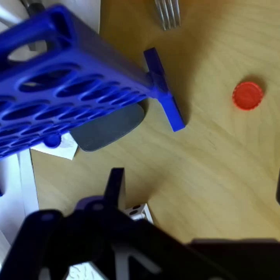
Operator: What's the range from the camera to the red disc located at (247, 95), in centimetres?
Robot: About 32.0 centimetres.
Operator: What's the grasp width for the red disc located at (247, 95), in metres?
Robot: Probably around 0.032 metres.
